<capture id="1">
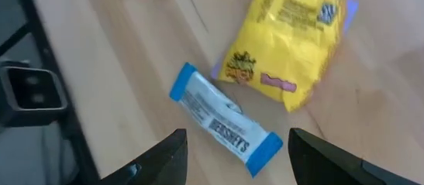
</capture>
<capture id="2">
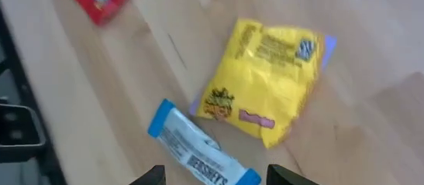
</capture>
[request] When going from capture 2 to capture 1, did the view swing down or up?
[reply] Down
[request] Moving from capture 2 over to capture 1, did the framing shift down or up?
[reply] Down
